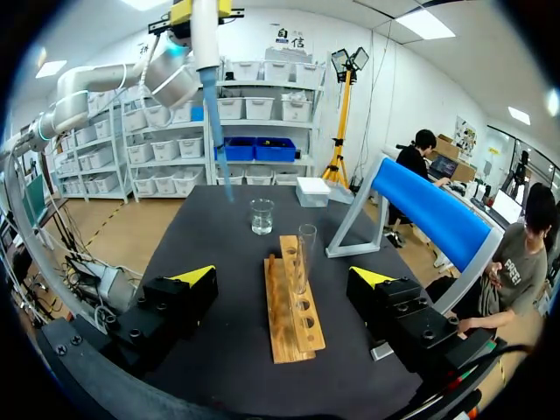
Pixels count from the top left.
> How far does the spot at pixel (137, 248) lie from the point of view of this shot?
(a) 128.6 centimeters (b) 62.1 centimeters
(a) 128.6 centimeters
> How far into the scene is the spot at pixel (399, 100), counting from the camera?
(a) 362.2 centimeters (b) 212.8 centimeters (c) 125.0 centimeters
(b) 212.8 centimeters
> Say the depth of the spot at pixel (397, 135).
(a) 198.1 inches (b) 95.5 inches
(b) 95.5 inches
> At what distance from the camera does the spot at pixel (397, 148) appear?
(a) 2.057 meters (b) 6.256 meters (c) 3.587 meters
(a) 2.057 meters
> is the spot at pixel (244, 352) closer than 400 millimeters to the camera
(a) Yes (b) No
(a) Yes
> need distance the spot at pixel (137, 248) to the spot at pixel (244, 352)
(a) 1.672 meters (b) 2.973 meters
(a) 1.672 meters
